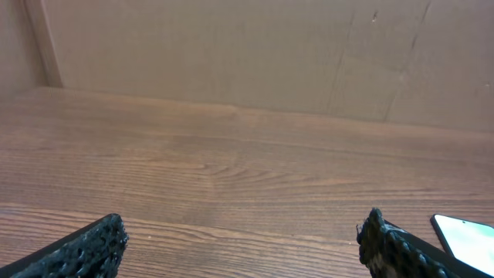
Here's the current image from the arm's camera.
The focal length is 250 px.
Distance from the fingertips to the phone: 14.0 in.
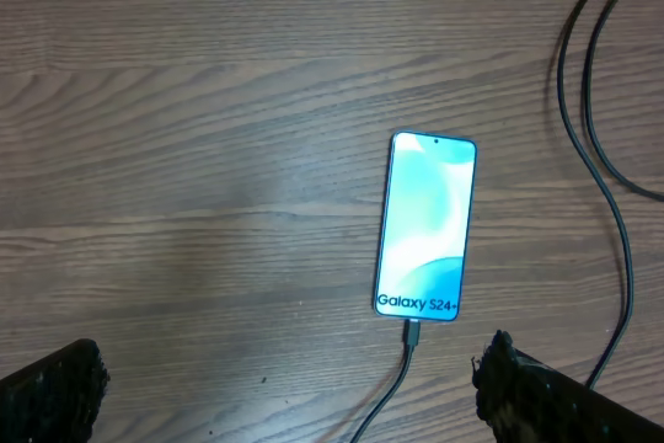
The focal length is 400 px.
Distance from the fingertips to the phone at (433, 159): 11.2 in.
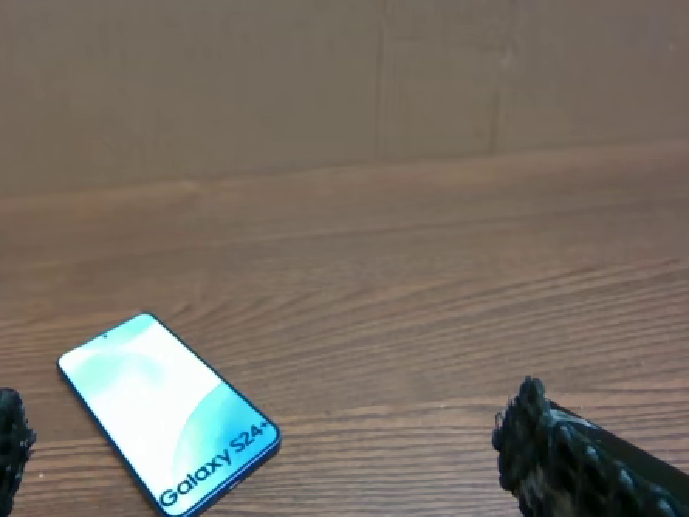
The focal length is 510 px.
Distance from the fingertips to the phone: 8.3 in.
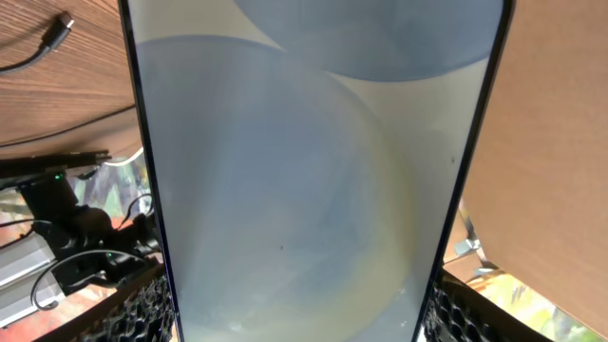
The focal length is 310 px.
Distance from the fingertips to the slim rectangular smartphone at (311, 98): 2.2 in.
